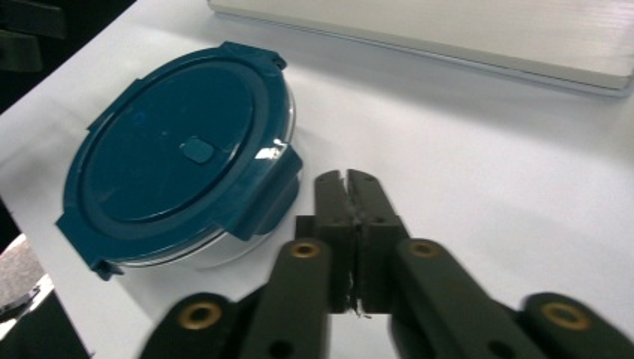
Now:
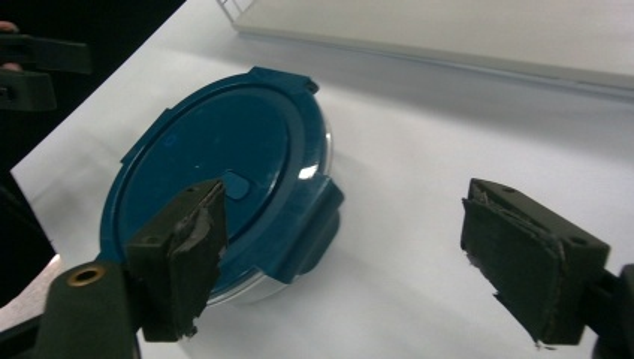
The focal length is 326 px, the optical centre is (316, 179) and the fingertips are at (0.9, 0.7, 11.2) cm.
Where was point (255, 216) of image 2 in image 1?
[217, 178]
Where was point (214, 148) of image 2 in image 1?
[182, 116]
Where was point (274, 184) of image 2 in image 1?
[236, 150]
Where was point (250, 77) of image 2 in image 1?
[221, 50]
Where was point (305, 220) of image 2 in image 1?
[264, 182]
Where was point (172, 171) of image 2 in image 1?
[140, 134]
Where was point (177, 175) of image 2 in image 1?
[144, 140]
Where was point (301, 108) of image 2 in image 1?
[267, 82]
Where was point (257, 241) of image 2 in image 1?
[218, 201]
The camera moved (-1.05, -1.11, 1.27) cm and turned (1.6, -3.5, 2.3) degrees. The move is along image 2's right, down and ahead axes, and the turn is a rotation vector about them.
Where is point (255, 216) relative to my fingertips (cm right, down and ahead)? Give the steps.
Same point in image 1: (217, 178)
Lens distortion: small
With the camera's turn undone = (217, 178) rotated by (-1.6, 3.5, -2.3) degrees = (239, 191)
Parallax in y = 191 − 216 = -25 px
Pixels from centre = 191 − 179 = 12 px
Depth = (focal length × move down − pixels from centre × move ahead) ÷ parallax = (326 × (-1.11) − 12 × 1.27) ÷ (-25) = (-361.86 − 15.24) ÷ (-25) = -377.1 ÷ (-25) = 15.1 cm
Right of the camera = (x − centre x) × depth ÷ focal length = (255 − 316) × 15.1 ÷ 326 = -2.8 cm
Down from the camera = (y − centre y) × depth ÷ focal length = (216 − 179) × 15.1 ÷ 326 = 1.7 cm
Offset = (right, down, depth) − fingertips = (-2.8, 1.7, 15.1) − (0.9, 0.7, 11.2) = (-3.7, 1.0, 3.9) cm
Between the fingers? no
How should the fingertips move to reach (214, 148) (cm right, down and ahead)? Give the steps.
Same point in image 1: (182, 116)
Lens distortion: small
With the camera's turn undone = (182, 116) rotated by (-1.6, 3.5, -2.3) degrees = (203, 132)
Parallax in y = 132 − 148 = -16 px
Pixels from centre = 132 − 179 = -47 px
Depth = (focal length × move down − pixels from centre × move ahead) ÷ parallax = (326 × (-1.11) − (-47) × 1.27) ÷ (-16) = (-361.86 − (-59.69)) ÷ (-16) = -302.17 ÷ (-16) = 18.9 cm
Right of the camera = (x − centre x) × depth ÷ focal length = (214 − 316) × 18.9 ÷ 326 = -5.9 cm
Down from the camera = (y − centre y) × depth ÷ focal length = (148 − 179) × 18.9 ÷ 326 = -1.8 cm
Offset = (right, down, depth) − fingertips = (-5.9, -1.8, 18.9) − (0.9, 0.7, 11.2) = (-6.8, -2.5, 7.7) cm
Between the fingers? no
